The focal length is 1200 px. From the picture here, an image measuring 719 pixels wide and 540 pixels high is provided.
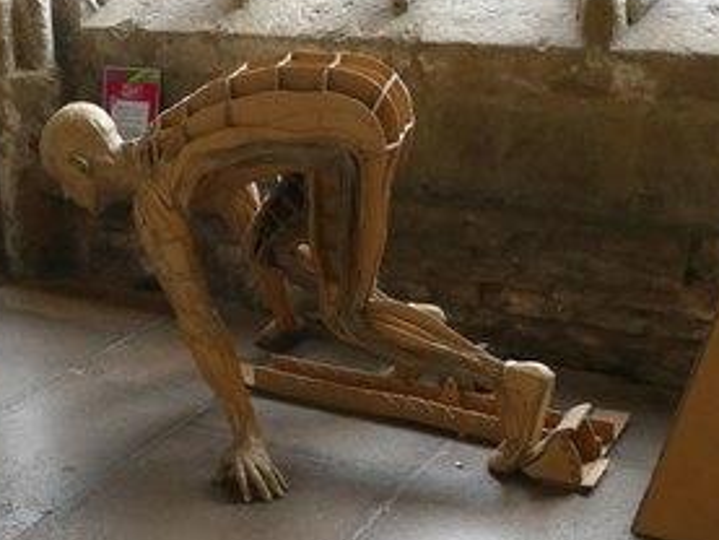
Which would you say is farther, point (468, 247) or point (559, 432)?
point (468, 247)

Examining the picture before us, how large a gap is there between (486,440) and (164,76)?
2.18 m

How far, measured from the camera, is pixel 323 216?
349 cm

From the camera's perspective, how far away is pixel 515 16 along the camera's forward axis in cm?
446

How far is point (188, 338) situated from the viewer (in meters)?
3.53

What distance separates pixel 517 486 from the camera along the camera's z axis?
3.66 meters

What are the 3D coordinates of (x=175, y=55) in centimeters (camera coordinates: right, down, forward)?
(-78, -90, 504)

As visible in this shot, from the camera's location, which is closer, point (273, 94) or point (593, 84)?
point (273, 94)

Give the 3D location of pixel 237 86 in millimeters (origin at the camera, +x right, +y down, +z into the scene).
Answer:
(-336, -500, 3286)

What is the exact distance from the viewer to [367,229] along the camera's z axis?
11.0ft

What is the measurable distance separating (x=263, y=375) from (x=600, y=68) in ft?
5.16

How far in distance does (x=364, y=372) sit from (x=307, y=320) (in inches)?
27.1

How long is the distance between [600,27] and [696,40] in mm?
309

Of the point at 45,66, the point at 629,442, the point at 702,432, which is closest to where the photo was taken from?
the point at 702,432

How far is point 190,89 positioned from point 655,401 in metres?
2.24

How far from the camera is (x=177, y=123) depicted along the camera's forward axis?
11.1 ft

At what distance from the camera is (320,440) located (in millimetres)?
3960

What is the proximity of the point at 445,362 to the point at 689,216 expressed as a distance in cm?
117

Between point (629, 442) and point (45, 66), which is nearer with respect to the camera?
point (629, 442)

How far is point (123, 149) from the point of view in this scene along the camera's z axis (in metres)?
3.53

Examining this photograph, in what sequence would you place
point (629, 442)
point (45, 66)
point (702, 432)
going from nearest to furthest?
point (702, 432) < point (629, 442) < point (45, 66)

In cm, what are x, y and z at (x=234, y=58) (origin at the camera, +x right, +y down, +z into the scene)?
(-51, -86, 490)

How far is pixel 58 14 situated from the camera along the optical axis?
528 cm
